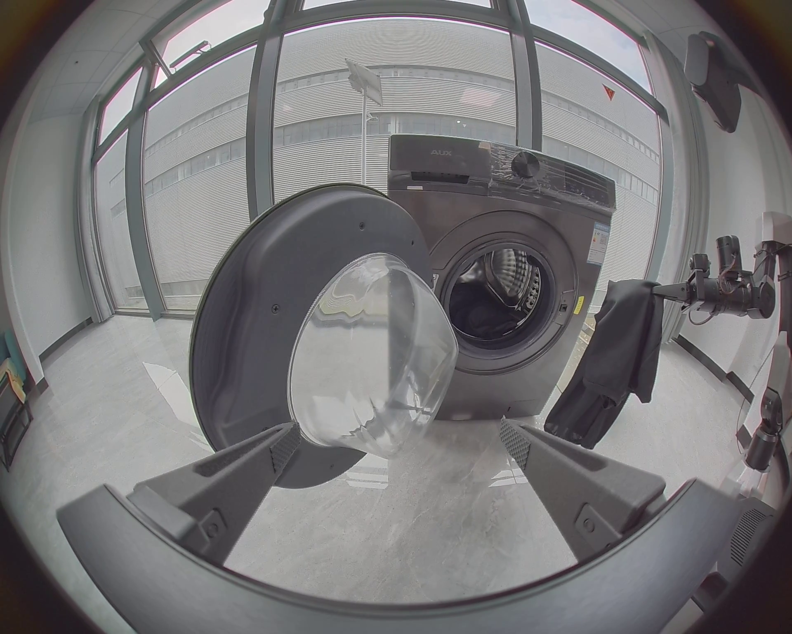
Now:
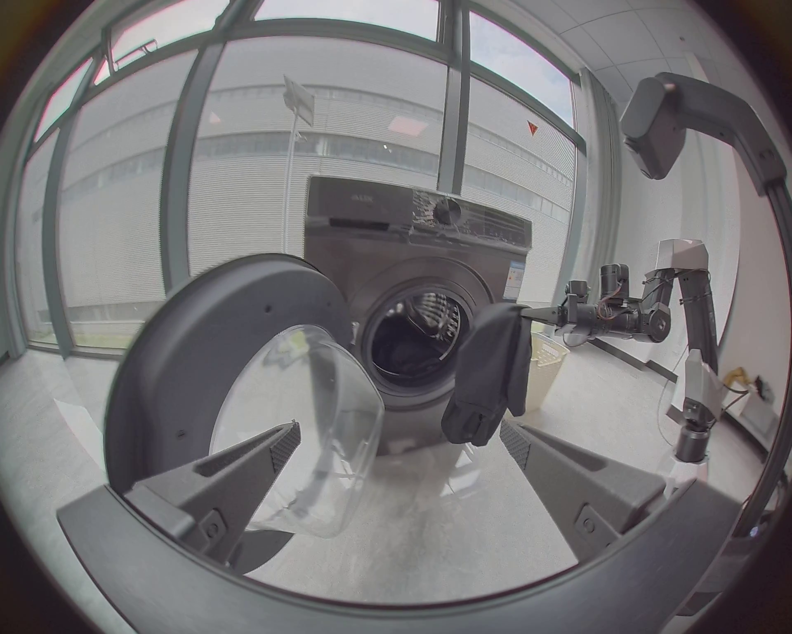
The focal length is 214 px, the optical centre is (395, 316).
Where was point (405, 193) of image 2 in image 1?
[483, 146]
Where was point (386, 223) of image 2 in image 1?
[466, 176]
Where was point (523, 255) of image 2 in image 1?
[607, 217]
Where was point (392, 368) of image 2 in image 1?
[467, 329]
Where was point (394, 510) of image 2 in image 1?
[449, 475]
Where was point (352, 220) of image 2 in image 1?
[432, 173]
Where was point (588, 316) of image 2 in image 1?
moved
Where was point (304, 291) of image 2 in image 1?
[391, 220]
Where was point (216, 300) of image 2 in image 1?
[321, 201]
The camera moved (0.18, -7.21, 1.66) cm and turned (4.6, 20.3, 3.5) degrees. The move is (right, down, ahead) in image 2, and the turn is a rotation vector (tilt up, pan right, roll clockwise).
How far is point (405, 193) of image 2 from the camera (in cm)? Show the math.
In image 1: (483, 146)
Lens distortion: too large to triangulate
Depth by eye ≈ 40.2 cm
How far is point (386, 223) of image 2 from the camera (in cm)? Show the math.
In image 1: (466, 176)
Lens distortion: too large to triangulate
Depth by eye ≈ 40.8 cm
